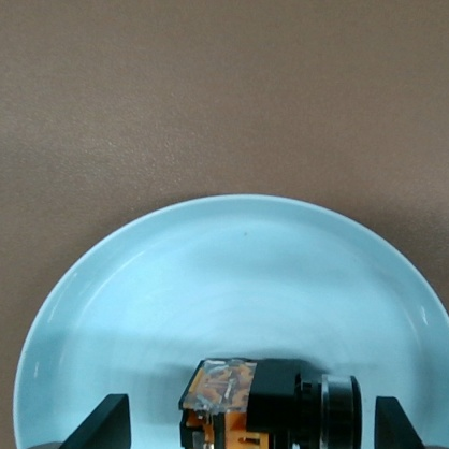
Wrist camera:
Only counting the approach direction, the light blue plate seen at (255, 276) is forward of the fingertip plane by 12 mm.
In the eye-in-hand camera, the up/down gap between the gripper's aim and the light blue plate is 56 mm up.
